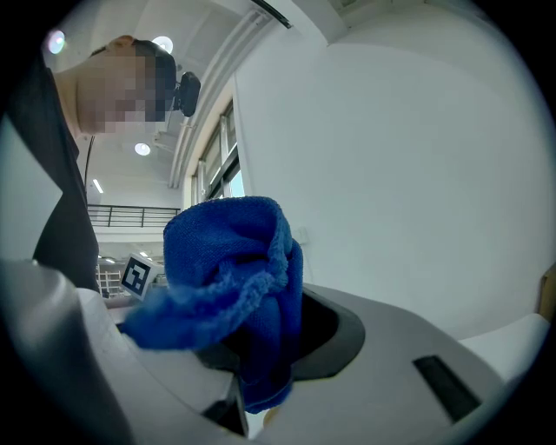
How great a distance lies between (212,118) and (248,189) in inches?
124.92

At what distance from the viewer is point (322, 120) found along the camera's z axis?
56.0 centimetres

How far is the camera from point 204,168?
365.7cm

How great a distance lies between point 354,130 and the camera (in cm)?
45.7

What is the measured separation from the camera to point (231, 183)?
2.076 metres

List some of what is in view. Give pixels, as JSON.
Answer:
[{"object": "cloth", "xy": [234, 287]}]

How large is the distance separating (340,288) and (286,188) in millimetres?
574

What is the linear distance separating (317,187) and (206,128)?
3.793m

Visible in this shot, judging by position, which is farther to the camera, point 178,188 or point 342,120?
point 178,188

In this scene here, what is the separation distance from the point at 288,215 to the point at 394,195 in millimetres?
499

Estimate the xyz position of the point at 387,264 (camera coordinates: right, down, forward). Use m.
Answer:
(0.393, 0.163, 0.370)

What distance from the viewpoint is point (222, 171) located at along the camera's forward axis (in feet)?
6.531

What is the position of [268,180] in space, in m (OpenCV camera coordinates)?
(-0.055, -0.254, 0.838)

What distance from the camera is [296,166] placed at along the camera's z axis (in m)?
0.681

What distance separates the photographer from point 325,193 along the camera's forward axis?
564mm

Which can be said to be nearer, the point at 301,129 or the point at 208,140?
the point at 301,129

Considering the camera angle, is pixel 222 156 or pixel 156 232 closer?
pixel 222 156

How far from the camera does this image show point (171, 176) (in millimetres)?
4207
